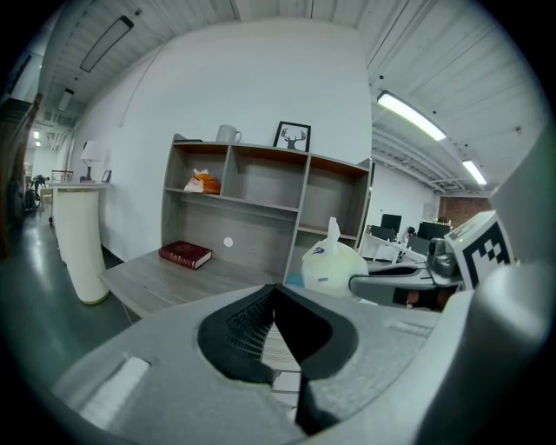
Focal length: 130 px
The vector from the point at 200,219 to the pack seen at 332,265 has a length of 0.668 metres.
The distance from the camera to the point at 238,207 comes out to 0.613 metres.
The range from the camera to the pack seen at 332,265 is 0.168 metres.
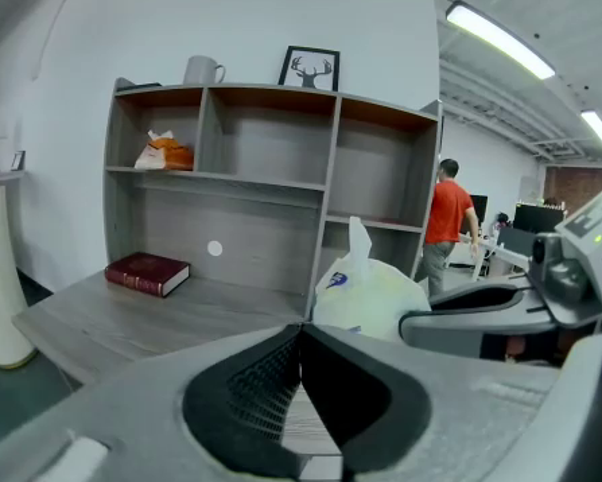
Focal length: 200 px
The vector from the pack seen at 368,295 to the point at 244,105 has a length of 0.575 metres.
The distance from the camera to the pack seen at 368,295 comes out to 0.153 metres.
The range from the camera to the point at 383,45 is 0.434 metres.
